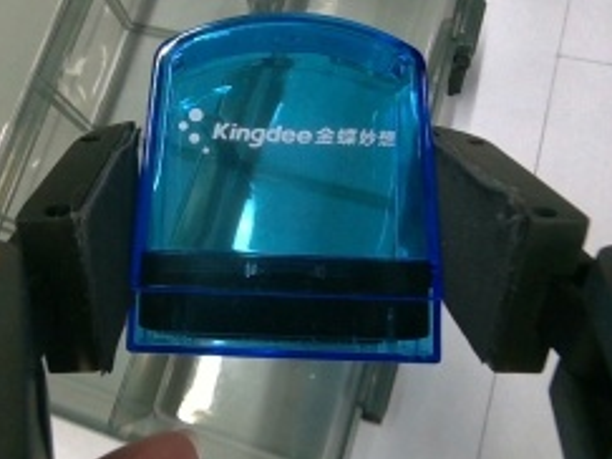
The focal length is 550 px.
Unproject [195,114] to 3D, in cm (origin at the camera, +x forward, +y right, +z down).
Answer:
(9.6, -2.0, -2.0)

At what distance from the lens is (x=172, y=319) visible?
90 mm

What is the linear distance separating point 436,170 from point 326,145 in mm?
21

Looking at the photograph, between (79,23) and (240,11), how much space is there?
0.07 m

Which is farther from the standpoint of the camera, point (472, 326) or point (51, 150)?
point (51, 150)

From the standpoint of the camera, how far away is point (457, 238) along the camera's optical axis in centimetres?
9.7

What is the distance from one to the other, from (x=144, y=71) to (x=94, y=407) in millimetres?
133

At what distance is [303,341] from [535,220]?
0.04 m

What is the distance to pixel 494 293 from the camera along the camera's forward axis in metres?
0.09

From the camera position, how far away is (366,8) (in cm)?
22.3

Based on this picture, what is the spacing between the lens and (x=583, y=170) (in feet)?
0.68

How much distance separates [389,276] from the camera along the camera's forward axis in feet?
0.30

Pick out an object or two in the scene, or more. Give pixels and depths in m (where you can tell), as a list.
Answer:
- clear organizer case [74,56]
- blue box [288,187]: 0.094 m

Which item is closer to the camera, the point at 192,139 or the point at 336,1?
the point at 192,139

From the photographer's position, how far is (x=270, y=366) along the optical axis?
19.5cm

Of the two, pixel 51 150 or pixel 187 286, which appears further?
pixel 51 150

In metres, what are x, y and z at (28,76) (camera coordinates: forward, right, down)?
(0.221, -0.119, -0.065)

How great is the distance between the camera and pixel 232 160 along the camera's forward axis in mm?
95
